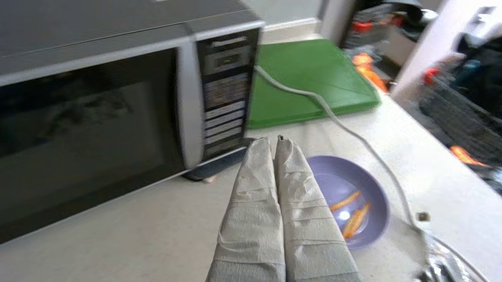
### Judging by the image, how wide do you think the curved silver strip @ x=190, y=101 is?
Roughly 1.5 inches.

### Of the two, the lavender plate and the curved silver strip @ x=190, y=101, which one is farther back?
The lavender plate.

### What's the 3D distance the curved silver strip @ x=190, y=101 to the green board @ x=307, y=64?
Roughly 19.9 inches.

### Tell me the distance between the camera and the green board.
Roughly 31.2 inches.

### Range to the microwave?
Roughly 12.2 inches.

